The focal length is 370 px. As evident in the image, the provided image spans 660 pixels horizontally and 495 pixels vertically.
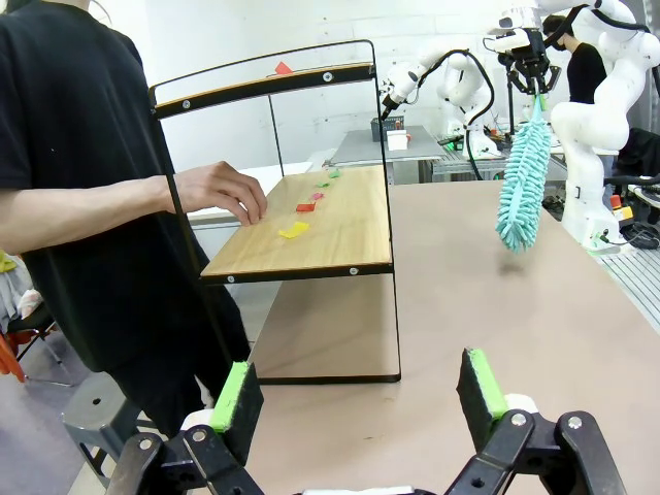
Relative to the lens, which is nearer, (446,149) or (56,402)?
(56,402)

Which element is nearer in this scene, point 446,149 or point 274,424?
point 274,424

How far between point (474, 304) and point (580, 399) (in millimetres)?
225

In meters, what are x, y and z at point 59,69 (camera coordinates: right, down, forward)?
(-0.365, -0.247, 0.361)

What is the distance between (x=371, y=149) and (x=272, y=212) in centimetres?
173.7

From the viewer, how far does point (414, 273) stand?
0.635 metres

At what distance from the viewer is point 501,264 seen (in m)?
0.623

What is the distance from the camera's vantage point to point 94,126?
423 mm

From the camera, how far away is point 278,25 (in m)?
3.066

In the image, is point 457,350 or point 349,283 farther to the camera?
point 349,283

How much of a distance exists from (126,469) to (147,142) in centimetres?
59.0

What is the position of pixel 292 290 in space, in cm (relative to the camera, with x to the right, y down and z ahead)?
(-6.7, 6.4, 64.2)

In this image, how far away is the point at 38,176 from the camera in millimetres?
377

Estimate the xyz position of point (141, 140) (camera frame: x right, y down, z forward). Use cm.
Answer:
(-30.9, -18.4, 53.7)

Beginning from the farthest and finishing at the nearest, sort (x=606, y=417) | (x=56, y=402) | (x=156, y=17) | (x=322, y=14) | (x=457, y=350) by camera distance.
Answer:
(x=322, y=14) → (x=156, y=17) → (x=56, y=402) → (x=457, y=350) → (x=606, y=417)

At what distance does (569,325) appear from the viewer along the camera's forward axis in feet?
1.470

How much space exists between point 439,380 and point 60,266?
0.518 m

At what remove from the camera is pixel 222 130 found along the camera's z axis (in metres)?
2.559

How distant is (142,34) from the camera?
1.576 meters

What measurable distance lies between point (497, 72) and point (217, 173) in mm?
3097

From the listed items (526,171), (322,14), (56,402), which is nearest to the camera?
(526,171)

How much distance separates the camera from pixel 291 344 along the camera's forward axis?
20.08 inches

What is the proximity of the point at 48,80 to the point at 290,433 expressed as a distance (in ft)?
1.745
